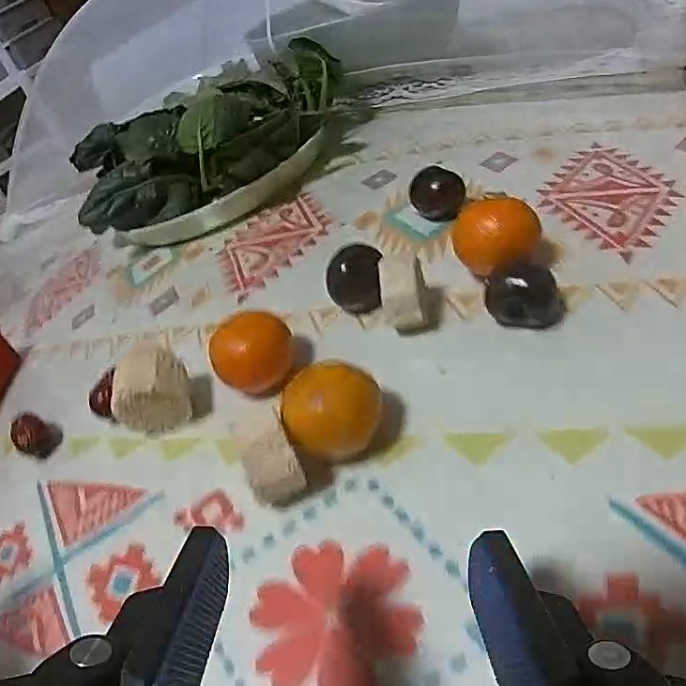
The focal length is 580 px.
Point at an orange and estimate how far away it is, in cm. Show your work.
Position in the image: (330, 402)
Edge pixels: (282, 393), (379, 425)
Span in pixels = sqrt((379 - 282)**2 + (425 - 393)**2) = 102 px
Actual span ~ 3.3 cm
Distance from the camera = focal length * actual span / span in pixels = 580 * 3.3 / 102 = 18.8 cm
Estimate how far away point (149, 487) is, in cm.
22.5
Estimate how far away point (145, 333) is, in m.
0.304
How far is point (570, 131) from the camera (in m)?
0.303
